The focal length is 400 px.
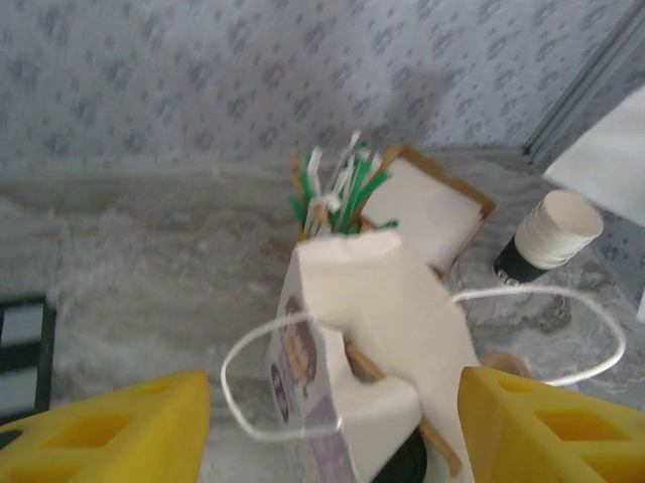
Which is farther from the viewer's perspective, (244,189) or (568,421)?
(244,189)

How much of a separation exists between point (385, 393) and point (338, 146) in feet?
1.783

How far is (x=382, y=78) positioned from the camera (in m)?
0.707

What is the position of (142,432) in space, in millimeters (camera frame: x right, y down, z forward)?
(-30, 31, 64)

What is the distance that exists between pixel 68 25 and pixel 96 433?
608 millimetres

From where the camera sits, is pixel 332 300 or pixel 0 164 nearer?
pixel 332 300

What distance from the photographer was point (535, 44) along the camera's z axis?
2.411 feet

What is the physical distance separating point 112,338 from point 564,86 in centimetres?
98.4

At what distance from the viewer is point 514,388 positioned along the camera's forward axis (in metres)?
0.079

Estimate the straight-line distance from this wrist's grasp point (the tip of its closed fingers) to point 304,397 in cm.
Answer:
26.8

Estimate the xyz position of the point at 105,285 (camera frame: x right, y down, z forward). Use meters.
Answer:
(-0.315, 0.061, 0.557)

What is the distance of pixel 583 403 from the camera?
71 millimetres

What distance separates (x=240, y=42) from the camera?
0.582 meters

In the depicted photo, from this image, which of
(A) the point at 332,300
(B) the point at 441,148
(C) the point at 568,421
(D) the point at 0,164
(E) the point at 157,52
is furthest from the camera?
(B) the point at 441,148

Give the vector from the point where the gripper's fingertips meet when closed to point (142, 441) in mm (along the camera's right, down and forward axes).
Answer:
(-31, -3, -30)

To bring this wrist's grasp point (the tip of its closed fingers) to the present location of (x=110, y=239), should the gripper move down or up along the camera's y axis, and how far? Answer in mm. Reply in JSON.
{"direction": "up", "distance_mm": 38}

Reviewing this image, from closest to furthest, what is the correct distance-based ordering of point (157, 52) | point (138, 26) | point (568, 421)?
point (568, 421) → point (138, 26) → point (157, 52)

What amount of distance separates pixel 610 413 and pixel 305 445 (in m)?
0.348

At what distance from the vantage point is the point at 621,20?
2.428 feet

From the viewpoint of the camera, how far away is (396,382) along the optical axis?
41.8 centimetres

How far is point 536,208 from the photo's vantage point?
58.6 cm

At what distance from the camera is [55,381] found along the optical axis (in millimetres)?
476

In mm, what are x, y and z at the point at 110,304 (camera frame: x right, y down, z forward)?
(-300, 86, 542)

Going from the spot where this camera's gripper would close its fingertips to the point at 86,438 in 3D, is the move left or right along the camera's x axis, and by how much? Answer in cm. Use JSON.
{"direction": "left", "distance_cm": 4.5}

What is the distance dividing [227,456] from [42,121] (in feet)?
1.831

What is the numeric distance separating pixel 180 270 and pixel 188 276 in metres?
0.016

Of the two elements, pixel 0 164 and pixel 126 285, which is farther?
pixel 0 164
